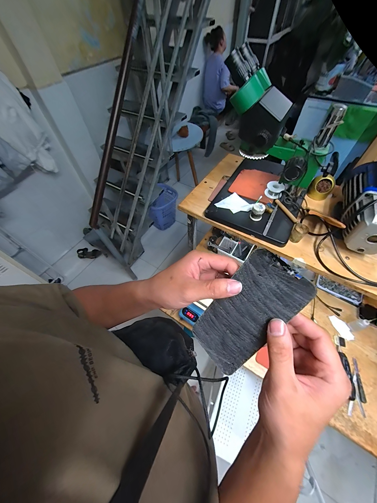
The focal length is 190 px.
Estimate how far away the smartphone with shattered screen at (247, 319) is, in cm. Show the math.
Edge pixels: (205, 352), (290, 267)
True span across the view ~ 14.5 cm
Span in the image = sqrt((290 - 205)**2 + (352 - 267)**2) = 120 px
Depth = focal length * true span / span in the image = 190 * 14.5 / 120 = 23.0 cm
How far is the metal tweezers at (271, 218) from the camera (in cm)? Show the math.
Edge pixels: (276, 205), (263, 236)
True span across the view ~ 10.0 cm
Span in the image = sqrt((276 - 263)**2 + (236 - 205)**2) = 34 px
Depth = focal length * true span / span in the image = 190 * 10.0 / 34 = 55.9 cm
